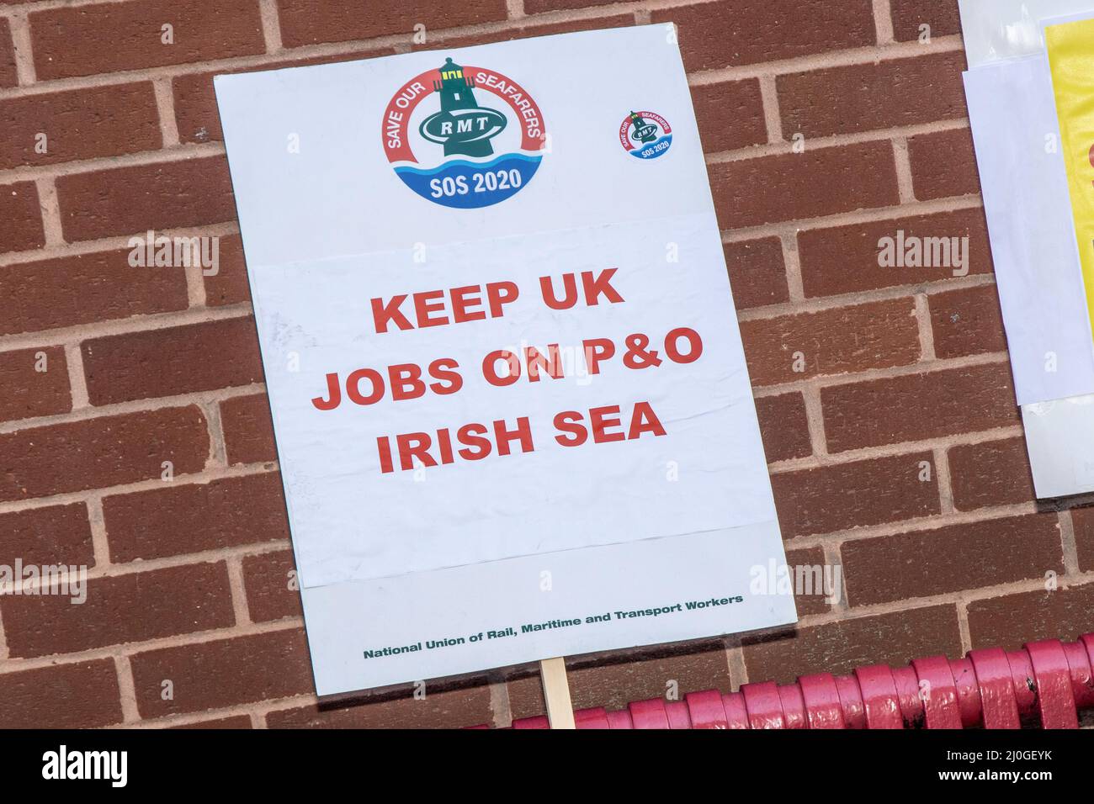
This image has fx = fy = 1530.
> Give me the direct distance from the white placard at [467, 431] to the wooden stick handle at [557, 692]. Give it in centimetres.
30.0cm
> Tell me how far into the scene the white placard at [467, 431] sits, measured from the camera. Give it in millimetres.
1672mm
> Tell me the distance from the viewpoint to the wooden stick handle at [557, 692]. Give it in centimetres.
166.2cm
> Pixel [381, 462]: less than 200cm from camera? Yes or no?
yes
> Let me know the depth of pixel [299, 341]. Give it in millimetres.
1667mm
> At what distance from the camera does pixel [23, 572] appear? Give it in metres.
1.683m
